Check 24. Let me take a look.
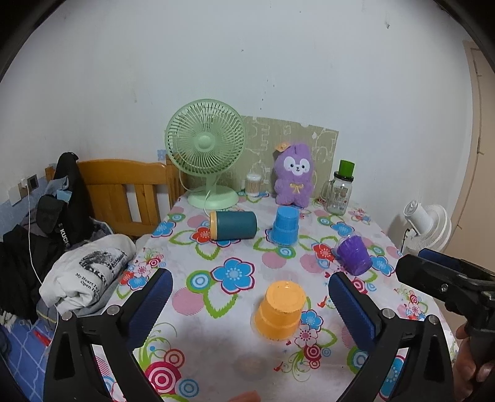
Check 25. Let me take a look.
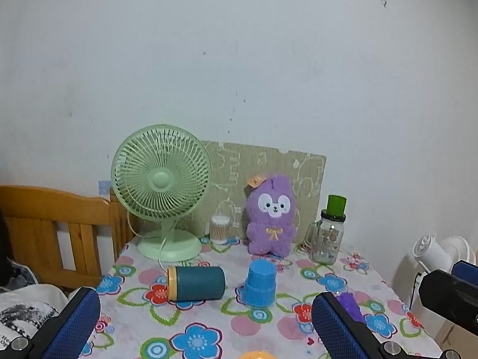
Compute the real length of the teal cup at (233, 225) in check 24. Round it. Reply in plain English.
That's around 4 inches.
